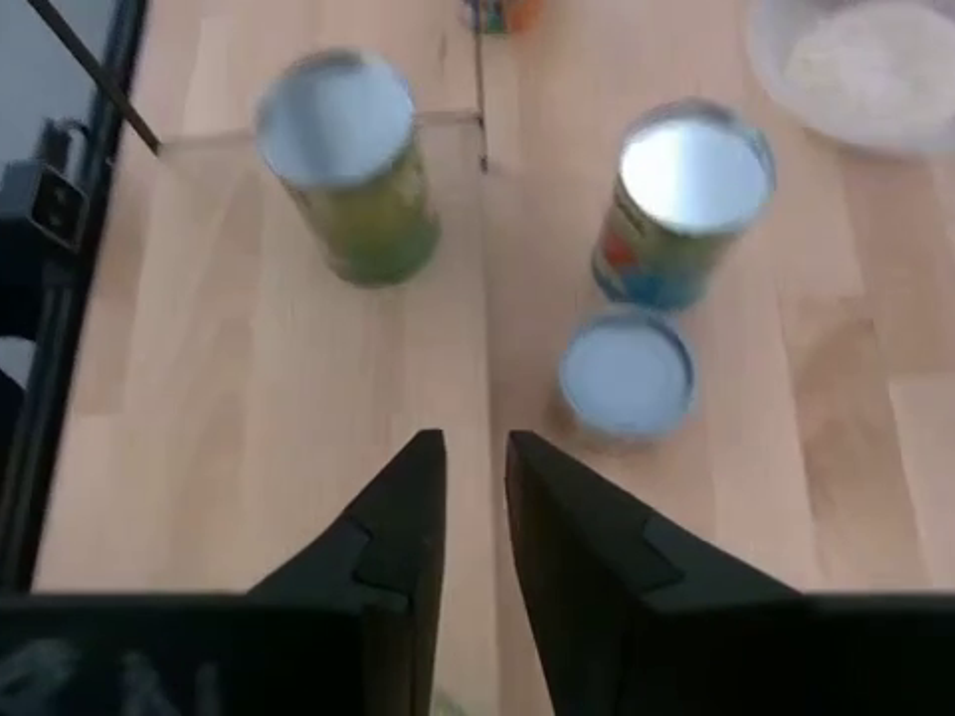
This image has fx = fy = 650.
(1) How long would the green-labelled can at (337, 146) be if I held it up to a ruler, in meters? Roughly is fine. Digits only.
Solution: 0.11
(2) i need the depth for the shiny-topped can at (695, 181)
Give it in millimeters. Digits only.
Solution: 285
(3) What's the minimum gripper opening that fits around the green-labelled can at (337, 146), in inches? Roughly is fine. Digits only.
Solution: 2
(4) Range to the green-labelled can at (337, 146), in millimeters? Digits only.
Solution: 259
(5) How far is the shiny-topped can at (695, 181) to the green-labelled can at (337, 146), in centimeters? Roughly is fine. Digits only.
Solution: 16
